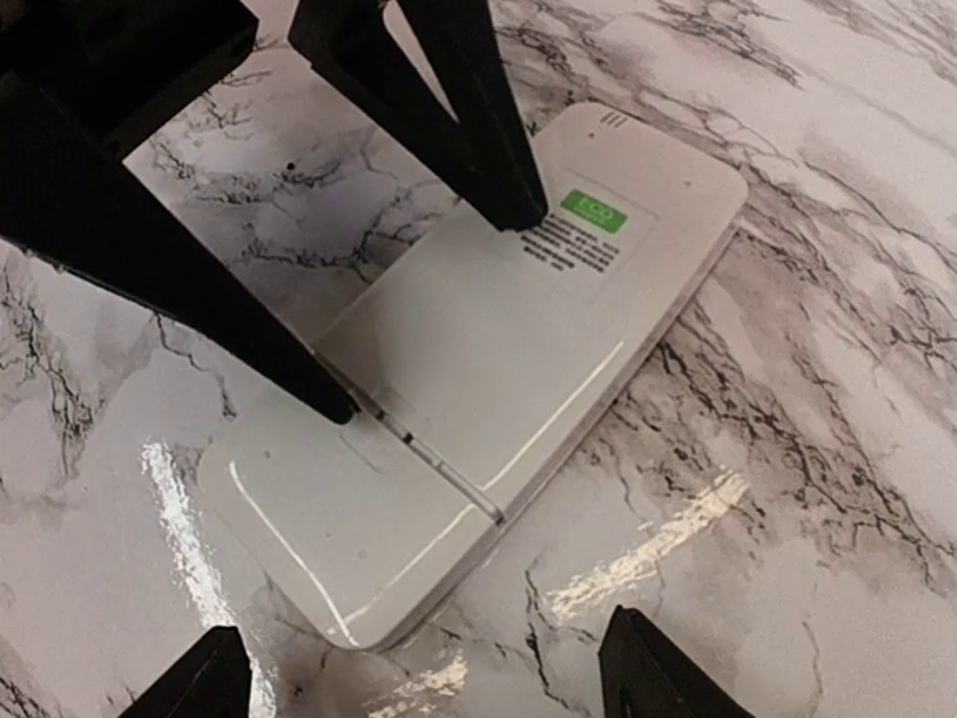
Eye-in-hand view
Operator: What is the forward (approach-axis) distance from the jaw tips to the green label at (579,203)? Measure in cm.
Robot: Roughly 6.7 cm.
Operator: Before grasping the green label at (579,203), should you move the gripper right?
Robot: Yes.
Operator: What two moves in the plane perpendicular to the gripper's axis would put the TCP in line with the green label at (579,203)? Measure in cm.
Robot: 3.6 cm to the right, 6.5 cm up.
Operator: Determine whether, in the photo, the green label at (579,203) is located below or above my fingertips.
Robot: Above.
